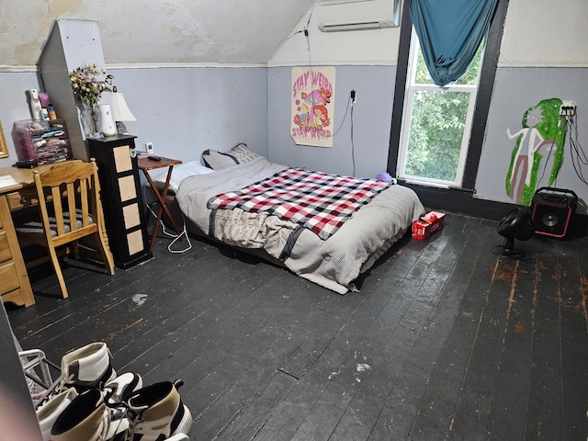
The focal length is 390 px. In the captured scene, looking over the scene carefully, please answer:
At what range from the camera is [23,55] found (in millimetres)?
2572

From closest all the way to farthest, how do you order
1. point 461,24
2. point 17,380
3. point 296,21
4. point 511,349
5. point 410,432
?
1. point 17,380
2. point 410,432
3. point 511,349
4. point 461,24
5. point 296,21

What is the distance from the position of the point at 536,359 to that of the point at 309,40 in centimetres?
379

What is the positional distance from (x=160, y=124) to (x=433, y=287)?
2.79 metres

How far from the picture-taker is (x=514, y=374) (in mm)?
1899

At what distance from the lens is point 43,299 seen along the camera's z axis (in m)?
2.45

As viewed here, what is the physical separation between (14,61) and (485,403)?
11.2 ft

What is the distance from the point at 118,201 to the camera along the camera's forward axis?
2.71m

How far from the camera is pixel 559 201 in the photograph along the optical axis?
11.0 feet

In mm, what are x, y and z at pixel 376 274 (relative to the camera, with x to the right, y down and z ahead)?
(601, 393, 2828)

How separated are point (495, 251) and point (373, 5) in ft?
8.74

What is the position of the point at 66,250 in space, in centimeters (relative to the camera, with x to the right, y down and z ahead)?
(-176, 23, 300)

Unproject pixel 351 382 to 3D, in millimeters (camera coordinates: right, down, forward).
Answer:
(274, 775, 1849)

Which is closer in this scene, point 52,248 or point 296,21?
point 52,248

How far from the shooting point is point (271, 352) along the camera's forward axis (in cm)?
204

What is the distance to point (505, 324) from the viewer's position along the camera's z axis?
2.27 m

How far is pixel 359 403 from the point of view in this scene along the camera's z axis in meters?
1.73

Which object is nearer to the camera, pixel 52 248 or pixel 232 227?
pixel 52 248

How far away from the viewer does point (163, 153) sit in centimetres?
377

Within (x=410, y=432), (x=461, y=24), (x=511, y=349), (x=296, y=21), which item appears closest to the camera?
(x=410, y=432)

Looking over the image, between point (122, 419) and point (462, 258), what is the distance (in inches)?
106

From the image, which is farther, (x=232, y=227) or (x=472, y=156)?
(x=472, y=156)

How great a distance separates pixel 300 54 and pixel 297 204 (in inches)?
88.4
